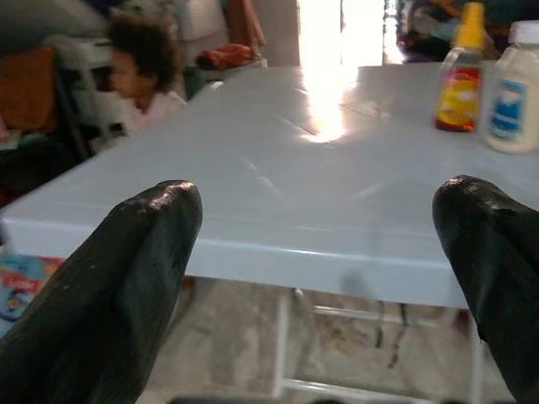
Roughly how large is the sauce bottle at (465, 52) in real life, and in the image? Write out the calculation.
Real size ≈ 14.4 cm
Endpoints: (454, 130), (472, 3)
Size in the image = √((472 − 454)² + (130 − 3)²) = 128 px
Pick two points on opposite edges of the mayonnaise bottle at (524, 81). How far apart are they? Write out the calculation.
Real size ≈ 12.9 cm
Endpoints: (511, 152), (537, 20)
Size in the image = √((537 − 511)² + (152 − 20)²) = 135 px
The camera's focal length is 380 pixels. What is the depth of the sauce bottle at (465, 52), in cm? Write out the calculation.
Depth = focal length × real size ÷ size in the image = 380 × 14.4 ÷ 128 = 42.8 cm
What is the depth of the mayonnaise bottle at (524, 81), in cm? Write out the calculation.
Depth = focal length × real size ÷ size in the image = 380 × 12.9 ÷ 135 = 36.3 cm
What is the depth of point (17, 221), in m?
0.376
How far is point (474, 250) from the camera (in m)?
0.082
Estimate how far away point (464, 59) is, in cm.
43.0
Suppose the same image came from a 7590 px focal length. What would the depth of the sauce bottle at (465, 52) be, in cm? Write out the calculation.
Depth = focal length × real size ÷ size in the image = 7590 × 14.4 ÷ 128 = 853.9 cm
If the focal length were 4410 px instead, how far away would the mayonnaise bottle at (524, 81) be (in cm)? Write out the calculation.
Depth = focal length × real size ÷ size in the image = 4410 × 12.9 ÷ 135 = 421.4 cm
